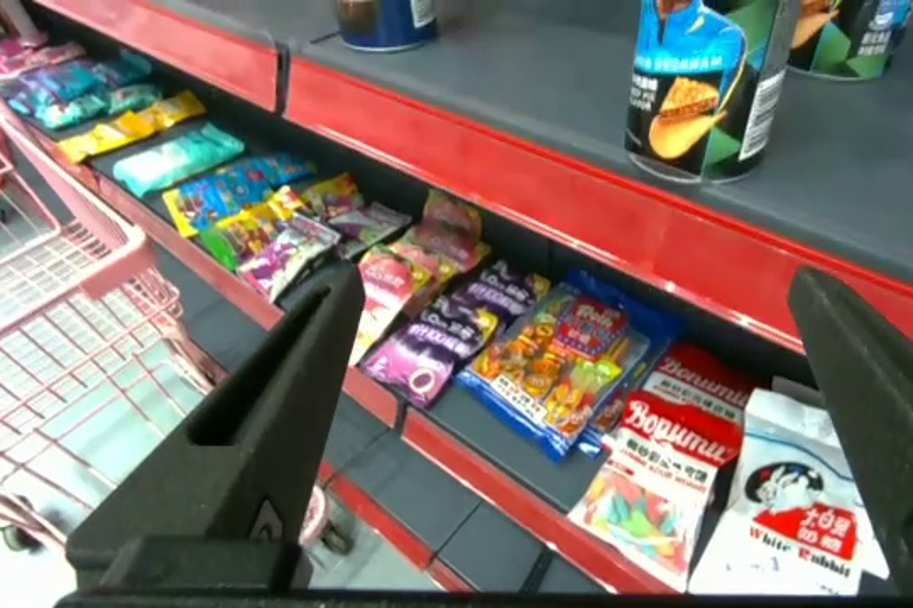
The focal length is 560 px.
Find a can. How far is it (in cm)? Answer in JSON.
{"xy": [710, 53], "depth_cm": 20.7}
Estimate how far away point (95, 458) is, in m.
1.20
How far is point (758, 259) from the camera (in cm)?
22.5
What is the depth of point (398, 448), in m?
1.08
